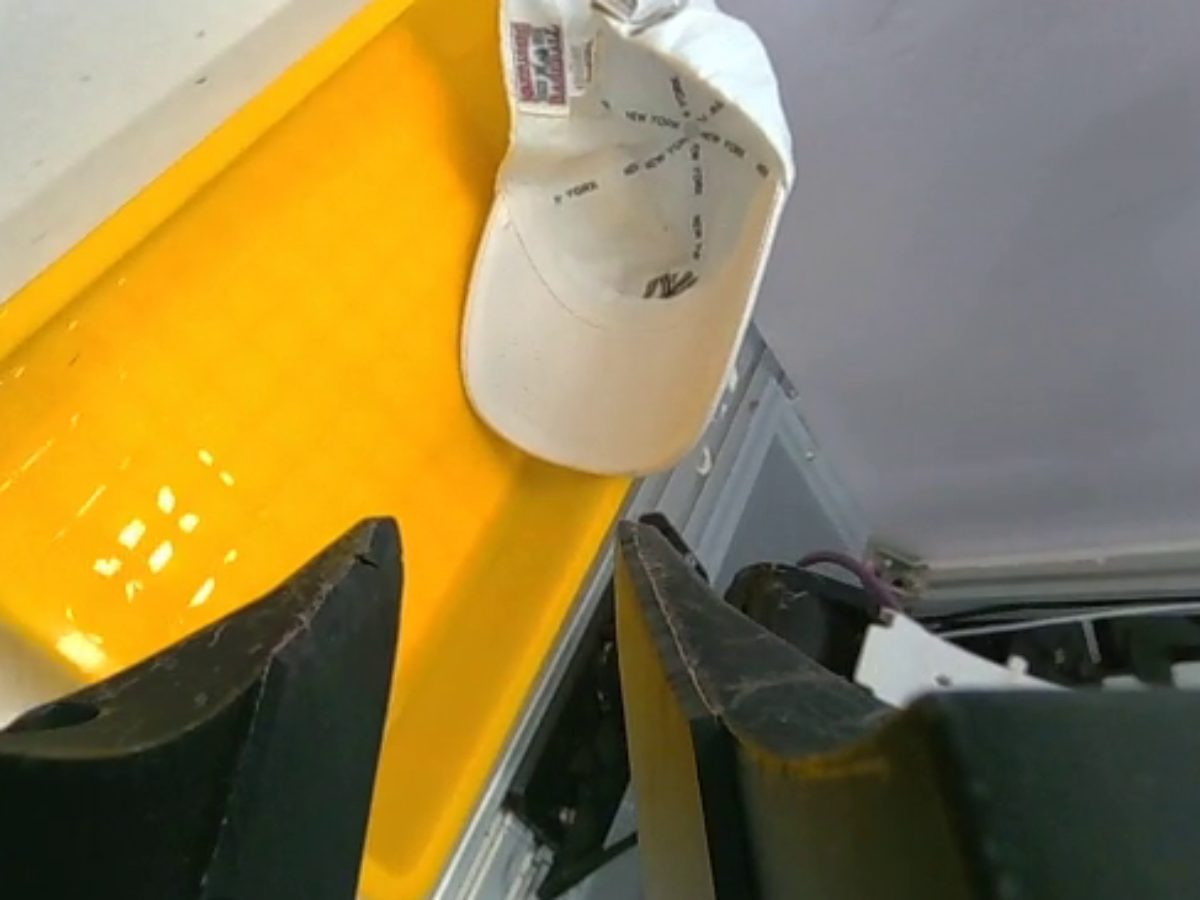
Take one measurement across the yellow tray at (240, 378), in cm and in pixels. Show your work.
Real size ~ 24.4 cm
Edges: (145, 190), (535, 666)
Size in the image = sqrt((535 - 145)**2 + (666 - 190)**2) = 615 px
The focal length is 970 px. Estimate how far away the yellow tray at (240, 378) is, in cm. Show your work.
Distance = focal length * real size / size in the image = 970 * 24.4 / 615 = 38.5 cm
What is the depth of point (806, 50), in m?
0.551
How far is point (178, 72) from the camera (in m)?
0.408
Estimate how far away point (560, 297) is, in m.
0.507
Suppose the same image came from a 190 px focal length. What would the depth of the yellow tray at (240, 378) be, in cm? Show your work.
Distance = focal length * real size / size in the image = 190 * 24.4 / 615 = 7.5 cm
